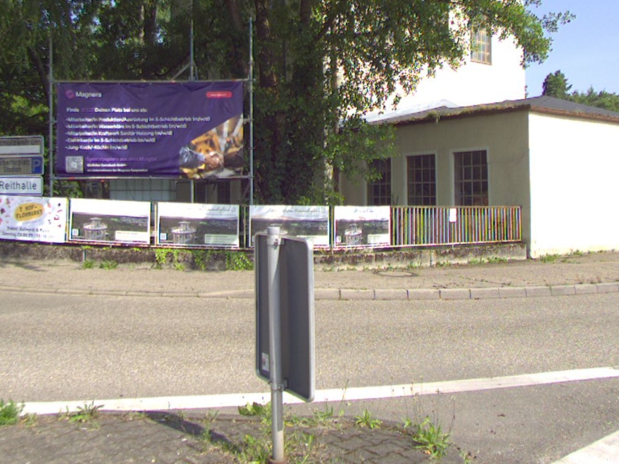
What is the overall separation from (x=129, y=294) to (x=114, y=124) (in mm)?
3792

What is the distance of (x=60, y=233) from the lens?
11.0 metres

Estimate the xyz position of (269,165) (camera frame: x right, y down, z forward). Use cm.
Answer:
(-83, -131, 1303)

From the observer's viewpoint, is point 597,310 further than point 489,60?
No

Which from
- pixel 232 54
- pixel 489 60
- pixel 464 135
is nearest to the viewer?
pixel 232 54

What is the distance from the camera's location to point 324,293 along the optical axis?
9.20 meters

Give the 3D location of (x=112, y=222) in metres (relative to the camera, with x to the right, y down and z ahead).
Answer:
(-3.43, -0.16, 10.97)

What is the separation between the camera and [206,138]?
11.5 metres

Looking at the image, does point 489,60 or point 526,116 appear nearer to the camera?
point 526,116

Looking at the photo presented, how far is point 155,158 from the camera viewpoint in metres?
11.4

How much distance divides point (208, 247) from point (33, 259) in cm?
305

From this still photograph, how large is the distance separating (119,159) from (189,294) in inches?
144

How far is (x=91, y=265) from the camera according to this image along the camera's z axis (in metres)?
10.9

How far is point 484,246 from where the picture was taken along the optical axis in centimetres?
1396

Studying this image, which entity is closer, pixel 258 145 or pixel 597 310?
pixel 597 310

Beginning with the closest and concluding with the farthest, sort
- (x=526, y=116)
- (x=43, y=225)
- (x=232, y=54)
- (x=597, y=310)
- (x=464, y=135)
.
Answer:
(x=597, y=310), (x=43, y=225), (x=232, y=54), (x=526, y=116), (x=464, y=135)

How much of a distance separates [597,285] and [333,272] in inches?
167

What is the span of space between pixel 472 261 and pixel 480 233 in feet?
8.47

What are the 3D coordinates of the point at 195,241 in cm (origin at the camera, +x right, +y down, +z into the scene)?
(-198, 15, 1106)

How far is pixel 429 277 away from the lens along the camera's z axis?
1085cm

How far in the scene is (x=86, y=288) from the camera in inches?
355

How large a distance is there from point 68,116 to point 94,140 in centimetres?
63

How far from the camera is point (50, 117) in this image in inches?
444
